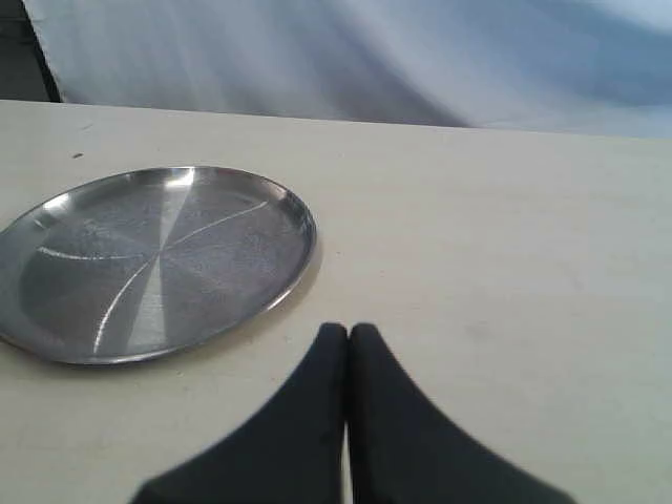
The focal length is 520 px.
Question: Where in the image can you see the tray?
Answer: (147, 263)

